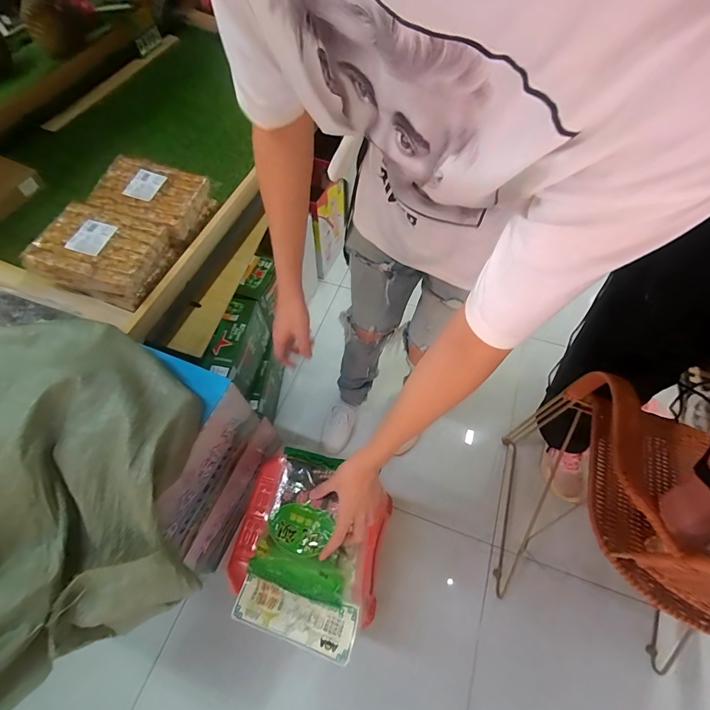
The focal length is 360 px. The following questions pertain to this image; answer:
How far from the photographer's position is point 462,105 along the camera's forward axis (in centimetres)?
25.6

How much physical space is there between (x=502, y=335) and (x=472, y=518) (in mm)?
985

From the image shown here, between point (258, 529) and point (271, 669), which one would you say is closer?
point (258, 529)

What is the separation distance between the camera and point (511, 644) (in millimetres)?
970

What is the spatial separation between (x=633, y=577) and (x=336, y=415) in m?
0.821

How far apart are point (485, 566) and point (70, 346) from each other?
1154mm

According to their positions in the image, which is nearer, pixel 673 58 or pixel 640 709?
pixel 673 58

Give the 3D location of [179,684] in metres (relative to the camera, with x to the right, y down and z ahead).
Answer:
(-0.452, 0.850, 0.931)

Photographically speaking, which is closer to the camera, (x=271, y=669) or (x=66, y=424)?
(x=66, y=424)

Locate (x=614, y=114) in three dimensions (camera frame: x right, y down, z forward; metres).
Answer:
(0.134, -0.124, 0.186)

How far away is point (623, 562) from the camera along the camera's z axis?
2.210ft

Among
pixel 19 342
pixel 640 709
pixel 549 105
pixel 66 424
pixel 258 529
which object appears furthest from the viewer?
pixel 640 709

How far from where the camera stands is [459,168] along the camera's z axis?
29.2 cm

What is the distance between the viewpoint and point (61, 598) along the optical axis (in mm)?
456

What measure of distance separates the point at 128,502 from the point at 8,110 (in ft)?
3.608

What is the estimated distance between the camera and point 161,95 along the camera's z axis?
1.155 metres

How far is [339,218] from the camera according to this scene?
4.962ft

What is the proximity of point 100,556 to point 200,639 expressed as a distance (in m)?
0.727

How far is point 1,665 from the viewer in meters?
0.421

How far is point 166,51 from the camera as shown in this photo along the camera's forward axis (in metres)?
1.175

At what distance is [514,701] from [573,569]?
368 millimetres

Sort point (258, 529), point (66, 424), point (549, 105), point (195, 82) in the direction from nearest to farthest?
1. point (549, 105)
2. point (66, 424)
3. point (258, 529)
4. point (195, 82)

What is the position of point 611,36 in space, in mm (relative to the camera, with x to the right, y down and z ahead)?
(120, -149, 169)
